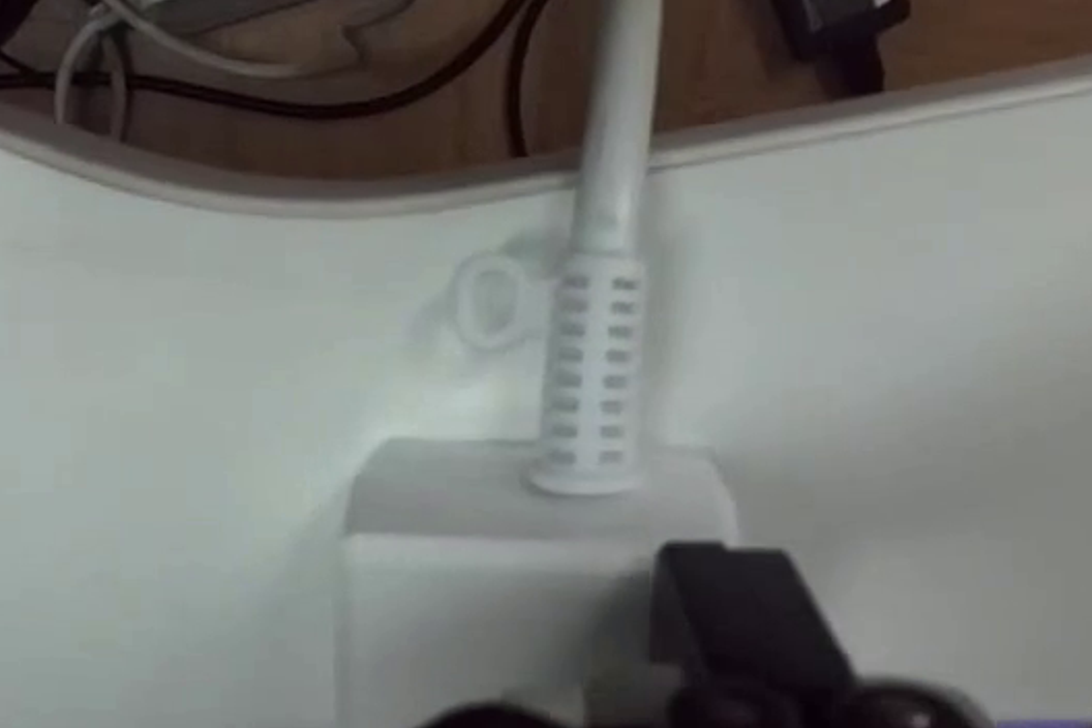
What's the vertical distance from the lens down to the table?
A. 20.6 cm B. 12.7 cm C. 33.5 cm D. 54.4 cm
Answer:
A.
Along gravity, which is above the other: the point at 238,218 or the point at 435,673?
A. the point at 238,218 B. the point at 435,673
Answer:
B.
